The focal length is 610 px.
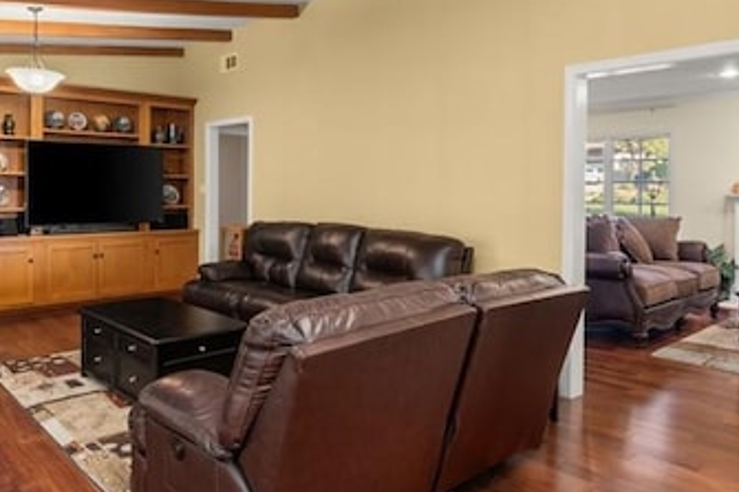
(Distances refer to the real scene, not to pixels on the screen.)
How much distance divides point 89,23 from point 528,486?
16.2ft

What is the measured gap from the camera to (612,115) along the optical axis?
870cm

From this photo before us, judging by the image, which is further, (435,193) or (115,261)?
(115,261)

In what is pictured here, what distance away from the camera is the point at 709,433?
390cm

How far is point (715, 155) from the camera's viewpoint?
26.0 ft

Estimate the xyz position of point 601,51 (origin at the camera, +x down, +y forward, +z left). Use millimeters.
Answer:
(-1178, 3811, -1344)

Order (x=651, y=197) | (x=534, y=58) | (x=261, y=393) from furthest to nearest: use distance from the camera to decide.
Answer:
(x=651, y=197) → (x=534, y=58) → (x=261, y=393)

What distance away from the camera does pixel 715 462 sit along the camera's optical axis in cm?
353

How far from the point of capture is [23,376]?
4.05m

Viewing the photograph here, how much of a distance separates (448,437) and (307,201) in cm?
350

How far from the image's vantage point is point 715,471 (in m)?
3.43

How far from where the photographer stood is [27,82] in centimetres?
451

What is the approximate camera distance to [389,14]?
489 cm

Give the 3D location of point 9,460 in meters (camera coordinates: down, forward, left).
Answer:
(1.06, 2.92, 1.80)

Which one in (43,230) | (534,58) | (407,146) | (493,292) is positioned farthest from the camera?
(43,230)

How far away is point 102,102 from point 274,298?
337cm

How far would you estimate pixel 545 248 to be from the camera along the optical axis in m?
4.17

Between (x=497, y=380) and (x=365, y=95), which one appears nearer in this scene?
(x=497, y=380)

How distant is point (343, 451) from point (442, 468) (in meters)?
0.75

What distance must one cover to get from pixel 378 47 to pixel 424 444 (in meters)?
3.48

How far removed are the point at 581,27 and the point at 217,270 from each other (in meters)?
3.40

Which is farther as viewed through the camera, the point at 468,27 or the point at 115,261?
the point at 115,261

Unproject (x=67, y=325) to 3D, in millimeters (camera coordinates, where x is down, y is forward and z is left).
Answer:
(753, 5510, 2874)
